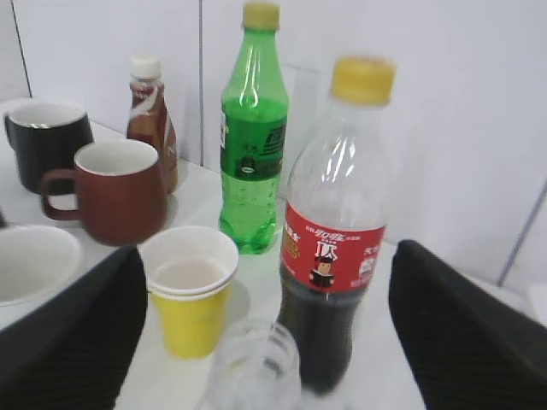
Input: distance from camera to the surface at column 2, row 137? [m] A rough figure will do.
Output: ~0.70 meters
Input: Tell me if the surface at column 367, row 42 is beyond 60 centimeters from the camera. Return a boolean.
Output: false
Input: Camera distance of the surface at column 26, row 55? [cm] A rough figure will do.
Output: ~83 centimeters
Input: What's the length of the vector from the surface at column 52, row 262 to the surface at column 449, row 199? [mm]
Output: ~380 millimeters
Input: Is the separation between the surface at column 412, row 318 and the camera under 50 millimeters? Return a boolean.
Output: false
